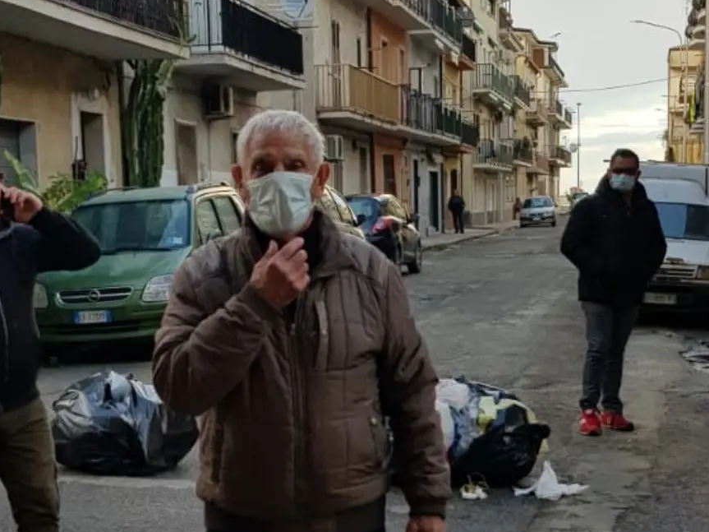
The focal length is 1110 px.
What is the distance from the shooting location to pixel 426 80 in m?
46.9

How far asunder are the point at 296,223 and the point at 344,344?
1.02 ft

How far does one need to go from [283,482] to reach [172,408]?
1.03 ft

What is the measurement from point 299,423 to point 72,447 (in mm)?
4345

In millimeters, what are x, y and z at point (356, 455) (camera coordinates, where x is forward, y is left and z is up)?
(2650, -4, -449)

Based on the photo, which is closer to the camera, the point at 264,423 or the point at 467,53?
the point at 264,423

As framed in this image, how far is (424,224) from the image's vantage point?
44.8 meters

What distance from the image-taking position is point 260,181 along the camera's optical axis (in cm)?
254

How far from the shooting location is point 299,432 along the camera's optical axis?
8.52 feet

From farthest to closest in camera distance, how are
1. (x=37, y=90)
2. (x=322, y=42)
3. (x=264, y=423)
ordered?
(x=322, y=42)
(x=37, y=90)
(x=264, y=423)

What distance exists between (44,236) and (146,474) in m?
2.75

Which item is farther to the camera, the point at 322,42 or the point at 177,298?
the point at 322,42

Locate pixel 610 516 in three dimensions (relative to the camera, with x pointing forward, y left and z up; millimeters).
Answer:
(5906, -1345, -1316)

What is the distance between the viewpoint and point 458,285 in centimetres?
2053

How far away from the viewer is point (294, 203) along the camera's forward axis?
2.53 meters

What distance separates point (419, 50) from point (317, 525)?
145ft

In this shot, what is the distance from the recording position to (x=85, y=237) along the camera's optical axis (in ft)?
14.3

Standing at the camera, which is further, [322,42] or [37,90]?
[322,42]

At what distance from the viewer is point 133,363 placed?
37.1ft

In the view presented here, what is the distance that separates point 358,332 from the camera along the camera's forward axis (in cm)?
264

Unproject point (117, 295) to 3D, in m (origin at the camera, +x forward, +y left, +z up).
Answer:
(11.17, 2.39, -0.30)

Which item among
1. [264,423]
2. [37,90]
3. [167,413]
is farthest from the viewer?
[37,90]

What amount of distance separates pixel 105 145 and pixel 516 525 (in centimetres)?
1438
